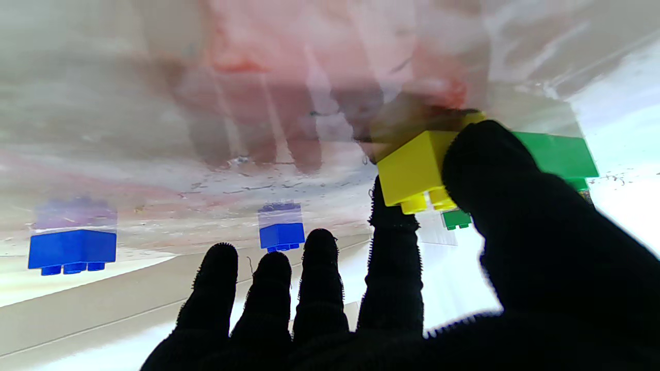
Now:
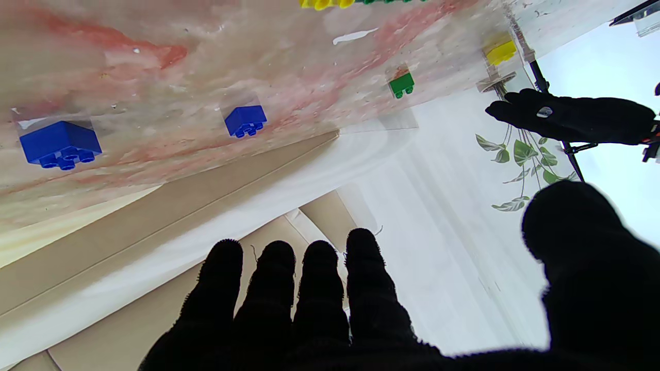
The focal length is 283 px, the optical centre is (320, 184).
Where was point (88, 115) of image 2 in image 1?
[113, 227]
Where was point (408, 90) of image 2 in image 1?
[461, 225]
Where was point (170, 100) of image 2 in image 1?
[207, 221]
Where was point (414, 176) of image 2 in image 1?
[445, 300]
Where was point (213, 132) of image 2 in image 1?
[244, 233]
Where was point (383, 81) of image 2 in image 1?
[436, 211]
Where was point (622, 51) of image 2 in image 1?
out of view
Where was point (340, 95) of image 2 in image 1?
hidden
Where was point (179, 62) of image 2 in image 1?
[228, 204]
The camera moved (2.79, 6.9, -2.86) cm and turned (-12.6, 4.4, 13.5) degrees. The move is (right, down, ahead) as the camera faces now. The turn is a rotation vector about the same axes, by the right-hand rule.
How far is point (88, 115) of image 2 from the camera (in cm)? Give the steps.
In image 1: (113, 227)
Lens distortion: small
Corrected for the turn = (113, 227) rotated by (12.6, -4.4, -13.5) degrees = (94, 217)
Parallax in y = 217 - 115 = 102 px
Pixels from centre = 217 - 184 = 33 px
Depth = (focal length × move down - pixels from centre × move ahead) / parallax = (283 × 6.9 - 33 × (-2.86)) / 102 = (1952.7 - (-94.38)) / 102 = 2047.08 / 102 = 20.1 cm
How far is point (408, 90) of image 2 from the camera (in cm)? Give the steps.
In image 1: (461, 225)
Lens distortion: small
Corrected for the turn = (461, 225) rotated by (12.6, -4.4, -13.5) degrees = (434, 132)
Parallax in y = 132 - 90 = 42 px
Pixels from centre = 132 - 184 = -52 px
Depth = (focal length × move down - pixels from centre × move ahead) / parallax = (283 × 6.9 - (-52) × (-2.86)) / 42 = (1952.7 - 148.72) / 42 = 1803.98 / 42 = 43.0 cm
